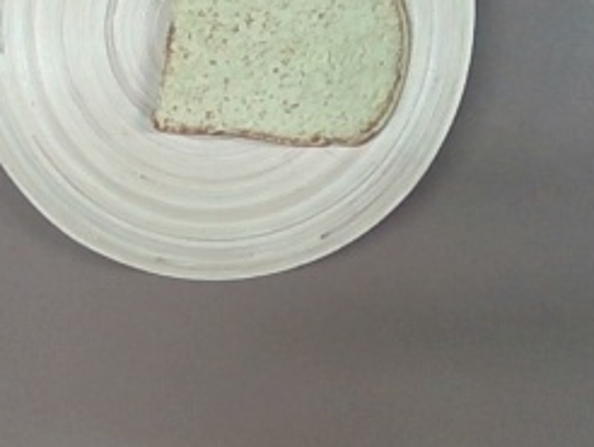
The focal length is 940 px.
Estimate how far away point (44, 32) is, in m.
0.577
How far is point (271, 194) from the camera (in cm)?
58.8
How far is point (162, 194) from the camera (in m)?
0.597
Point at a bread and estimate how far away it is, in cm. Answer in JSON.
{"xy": [288, 44], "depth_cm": 55.7}
